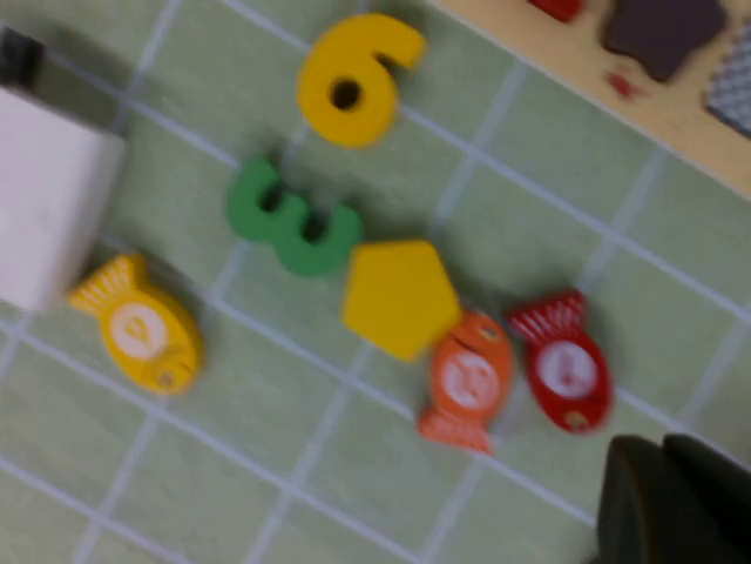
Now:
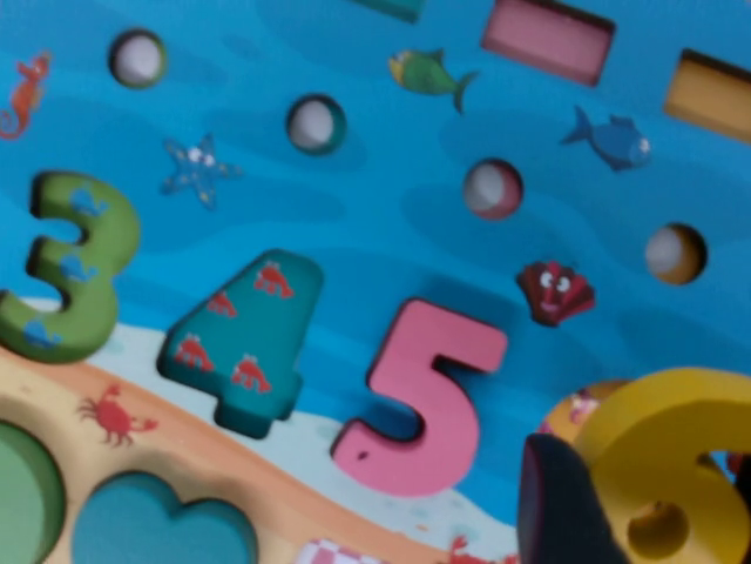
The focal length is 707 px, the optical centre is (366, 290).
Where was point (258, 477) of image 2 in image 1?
out of view
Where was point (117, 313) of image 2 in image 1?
out of view
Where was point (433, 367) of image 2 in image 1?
out of view
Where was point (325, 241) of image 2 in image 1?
out of view
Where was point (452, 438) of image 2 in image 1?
out of view
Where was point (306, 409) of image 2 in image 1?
out of view
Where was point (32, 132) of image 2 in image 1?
out of view
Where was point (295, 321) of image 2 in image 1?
out of view
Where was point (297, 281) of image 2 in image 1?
out of view
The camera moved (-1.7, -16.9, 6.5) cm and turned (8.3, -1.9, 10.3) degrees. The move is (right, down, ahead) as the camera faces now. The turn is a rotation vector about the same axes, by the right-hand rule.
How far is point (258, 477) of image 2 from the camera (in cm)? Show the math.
In image 1: out of view, so can't triangulate
Depth ≈ 15.3 cm
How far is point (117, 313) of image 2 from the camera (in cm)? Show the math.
In image 1: out of view, so can't triangulate
Depth ≈ 15.6 cm
